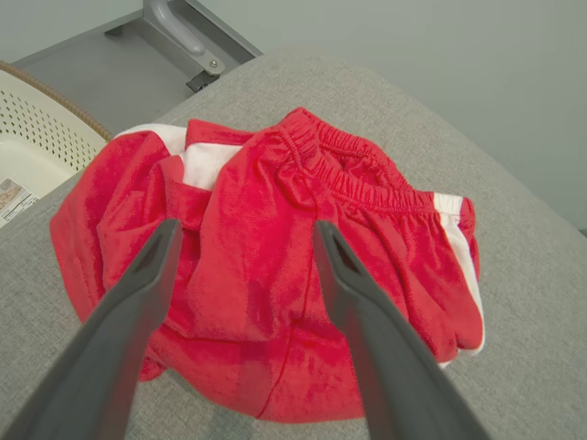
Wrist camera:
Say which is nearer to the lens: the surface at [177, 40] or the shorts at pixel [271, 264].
the shorts at pixel [271, 264]
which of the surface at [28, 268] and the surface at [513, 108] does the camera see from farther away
the surface at [513, 108]
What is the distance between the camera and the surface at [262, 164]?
160 millimeters
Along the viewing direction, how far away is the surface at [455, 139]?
315 millimeters
